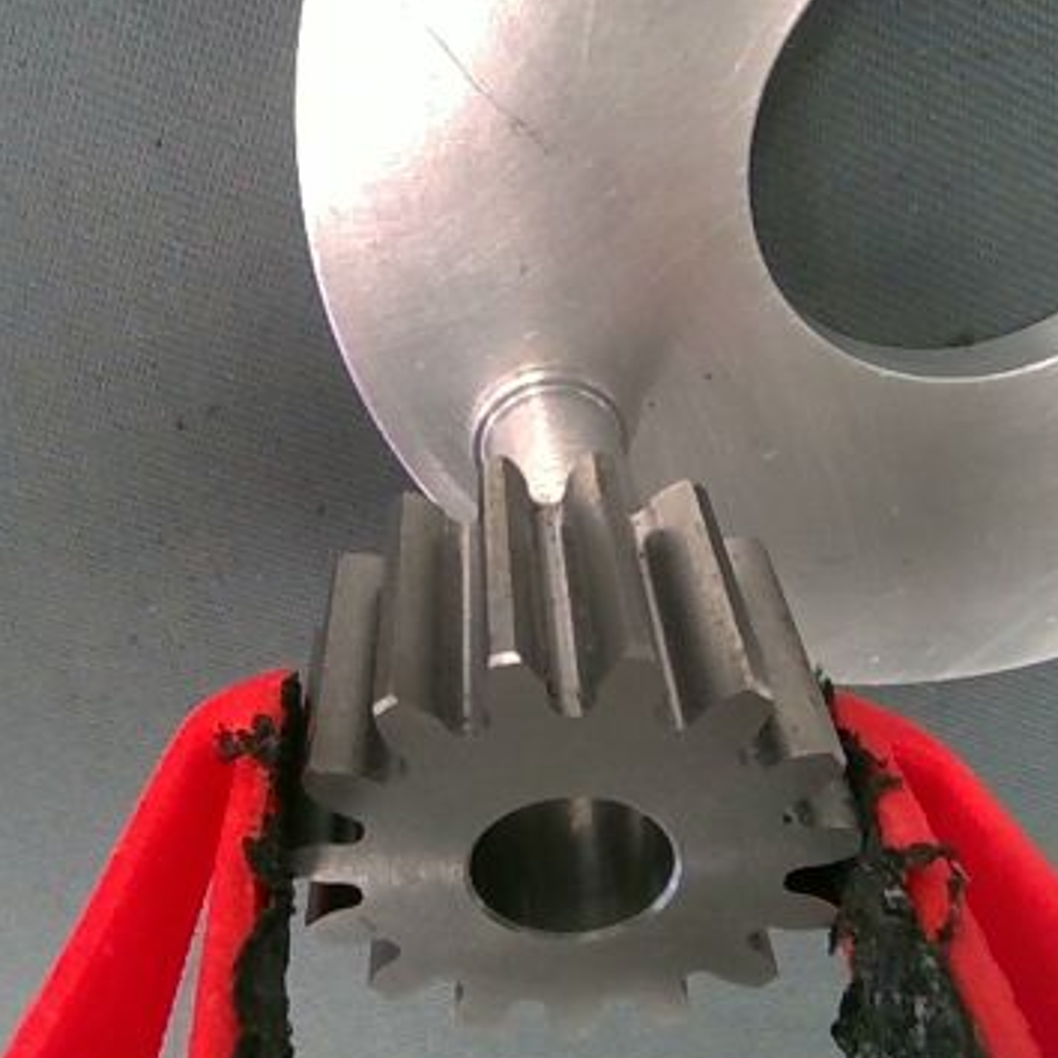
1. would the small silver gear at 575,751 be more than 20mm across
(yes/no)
yes
